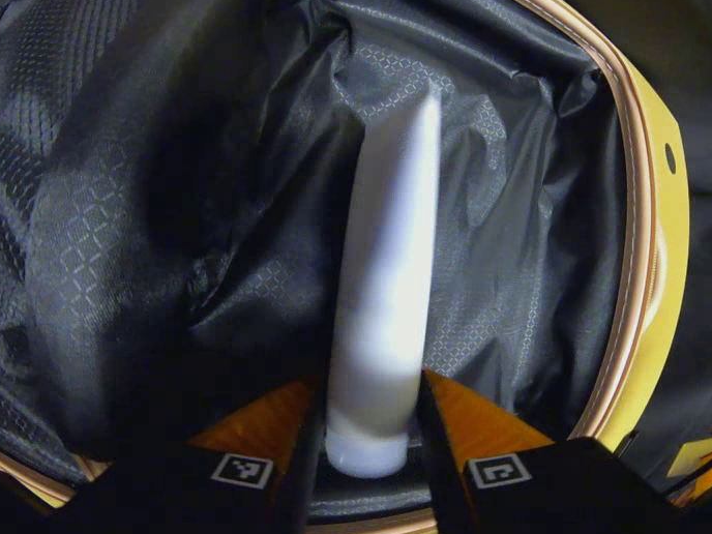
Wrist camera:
Teleop here, how wide is the tall white squeeze tube so I can set the jaws?
3.3 cm
